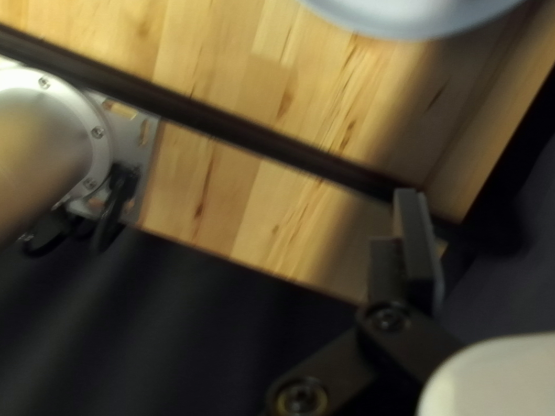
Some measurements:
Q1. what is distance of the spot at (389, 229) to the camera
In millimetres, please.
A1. 515 millimetres

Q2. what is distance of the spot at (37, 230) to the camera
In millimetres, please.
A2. 590 millimetres

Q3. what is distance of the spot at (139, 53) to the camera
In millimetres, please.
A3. 479 millimetres

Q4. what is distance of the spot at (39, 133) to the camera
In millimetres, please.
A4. 449 millimetres

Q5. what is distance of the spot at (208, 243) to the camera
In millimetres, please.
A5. 564 millimetres

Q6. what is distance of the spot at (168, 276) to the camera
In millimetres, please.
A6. 803 millimetres

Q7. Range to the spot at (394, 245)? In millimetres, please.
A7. 127 millimetres

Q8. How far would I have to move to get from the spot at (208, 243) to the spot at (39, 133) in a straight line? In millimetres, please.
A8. 184 millimetres

